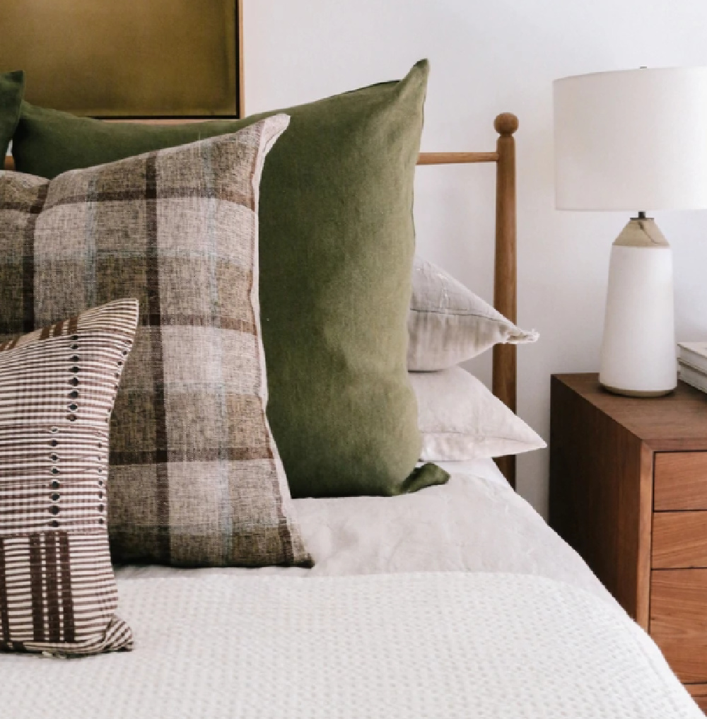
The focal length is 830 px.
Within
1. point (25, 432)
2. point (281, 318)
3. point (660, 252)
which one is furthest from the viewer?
point (660, 252)

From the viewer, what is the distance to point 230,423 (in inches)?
32.5

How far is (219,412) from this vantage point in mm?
823

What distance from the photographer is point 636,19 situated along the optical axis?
174cm

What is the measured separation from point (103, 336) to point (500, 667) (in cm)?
41

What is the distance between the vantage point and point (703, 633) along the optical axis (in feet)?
4.50

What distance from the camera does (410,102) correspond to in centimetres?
109

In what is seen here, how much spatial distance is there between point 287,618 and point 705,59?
158 centimetres

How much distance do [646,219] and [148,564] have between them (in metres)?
1.13

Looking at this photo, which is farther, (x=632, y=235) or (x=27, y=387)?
(x=632, y=235)

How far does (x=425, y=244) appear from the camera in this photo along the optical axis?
1.78 meters

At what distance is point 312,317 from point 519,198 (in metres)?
0.92

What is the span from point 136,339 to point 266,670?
0.36 meters

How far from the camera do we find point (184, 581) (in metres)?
0.76

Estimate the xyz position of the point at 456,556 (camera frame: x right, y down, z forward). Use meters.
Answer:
(0.11, 0.21, 0.87)

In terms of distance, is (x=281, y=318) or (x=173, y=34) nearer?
(x=281, y=318)

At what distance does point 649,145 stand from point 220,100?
82 centimetres

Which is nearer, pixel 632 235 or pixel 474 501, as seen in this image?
pixel 474 501

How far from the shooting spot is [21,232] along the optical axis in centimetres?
85

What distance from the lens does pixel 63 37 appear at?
1625 millimetres

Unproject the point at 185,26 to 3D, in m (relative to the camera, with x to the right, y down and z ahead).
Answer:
(-0.33, -0.65, 1.64)

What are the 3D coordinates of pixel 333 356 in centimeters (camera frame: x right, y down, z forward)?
(-2, 0, 101)

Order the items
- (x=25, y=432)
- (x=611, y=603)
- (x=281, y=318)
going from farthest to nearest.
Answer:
(x=281, y=318) > (x=611, y=603) > (x=25, y=432)
